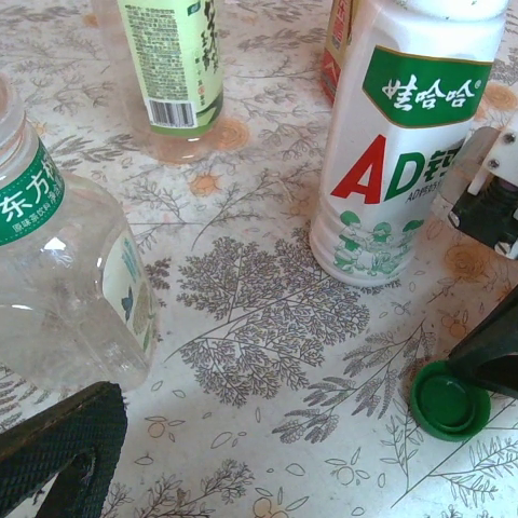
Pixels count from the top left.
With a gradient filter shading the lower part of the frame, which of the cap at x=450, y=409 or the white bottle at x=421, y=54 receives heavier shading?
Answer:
The cap.
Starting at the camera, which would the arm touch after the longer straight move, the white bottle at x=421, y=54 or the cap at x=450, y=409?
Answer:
The cap.
